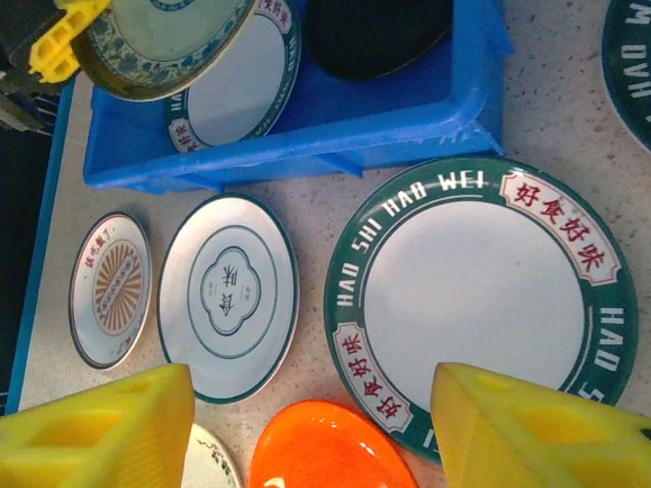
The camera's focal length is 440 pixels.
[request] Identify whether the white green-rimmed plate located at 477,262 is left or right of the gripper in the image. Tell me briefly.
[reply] It's right for the white green-rimmed plate located at 477,262.
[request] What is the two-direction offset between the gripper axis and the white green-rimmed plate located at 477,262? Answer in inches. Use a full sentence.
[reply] Move the gripper 4.0 inches to the right and 2.6 inches down.
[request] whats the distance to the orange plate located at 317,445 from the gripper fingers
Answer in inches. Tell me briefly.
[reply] Distance is 9.7 inches.
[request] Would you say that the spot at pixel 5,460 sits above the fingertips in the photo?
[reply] No.
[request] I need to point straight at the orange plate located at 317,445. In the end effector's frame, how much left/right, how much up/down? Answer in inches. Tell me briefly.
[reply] You'd move 0.3 inches to the right and 8.1 inches down.
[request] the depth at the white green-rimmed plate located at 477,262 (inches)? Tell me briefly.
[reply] Roughly 10.4 inches from the viewpoint.
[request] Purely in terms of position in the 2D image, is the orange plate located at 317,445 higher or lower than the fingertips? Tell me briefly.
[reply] The orange plate located at 317,445 is lower in the 2D image.
